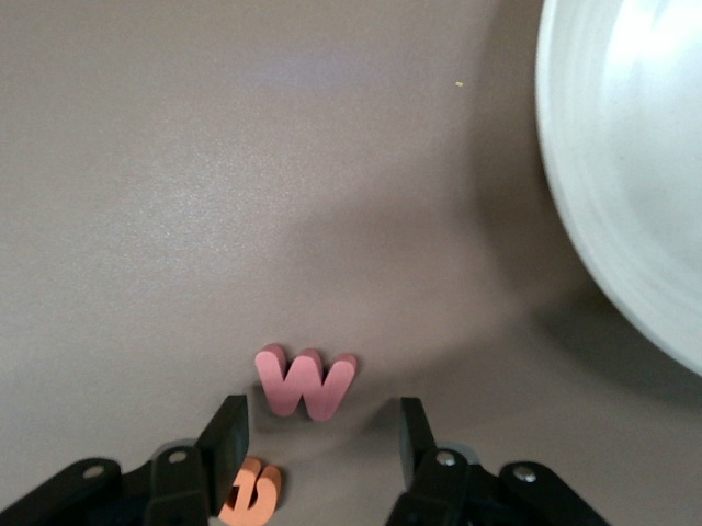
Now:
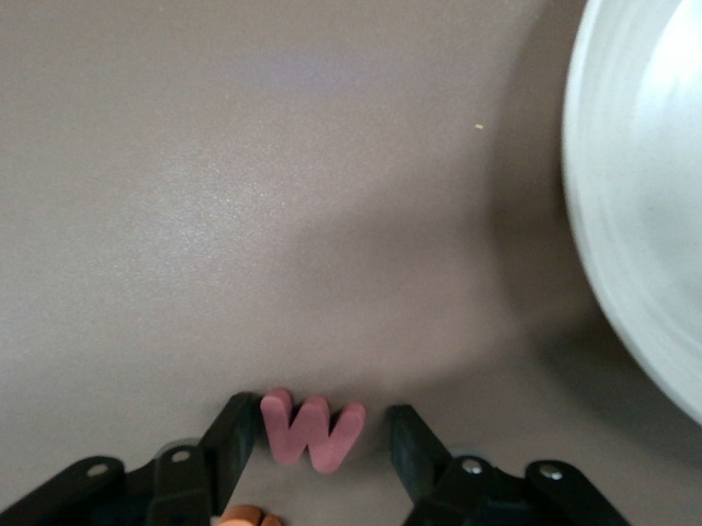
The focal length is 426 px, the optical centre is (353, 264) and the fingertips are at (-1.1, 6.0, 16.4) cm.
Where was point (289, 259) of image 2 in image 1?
[289, 247]
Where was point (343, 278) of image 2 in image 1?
[345, 264]
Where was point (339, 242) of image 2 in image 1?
[339, 231]
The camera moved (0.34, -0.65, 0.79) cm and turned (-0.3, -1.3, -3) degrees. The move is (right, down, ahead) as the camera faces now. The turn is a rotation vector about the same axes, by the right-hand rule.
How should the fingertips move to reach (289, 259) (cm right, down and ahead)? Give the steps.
Match in image 1: (289, 247)
Lens distortion: small
Corrected for the turn = (289, 247) rotated by (0.3, 1.3, 3) degrees = (300, 242)
Disparity in y = 242 - 259 = -17 px
Pixels from centre = 242 - 264 = -22 px
Depth = (focal length × move down - pixels from centre × move ahead) / disparity = (426 × (-0.65) - (-22) × 0.79) / (-17) = (-276.9 - (-17.38)) / (-17) = -259.52 / (-17) = 15.3 cm
Right of the camera = (x - centre x) × depth / focal length = (289 - 353) × 15.3 / 426 = -2.3 cm
Down from the camera = (y - centre y) × depth / focal length = (259 - 264) × 15.3 / 426 = -0.2 cm
From the fingertips = (right, down, depth) - fingertips = (-2.3, -0.2, 15.3) - (-1.1, 6.0, 16.4) = (-1.2, -6.2, -1.1) cm
Is that point where the fingertips would close? no
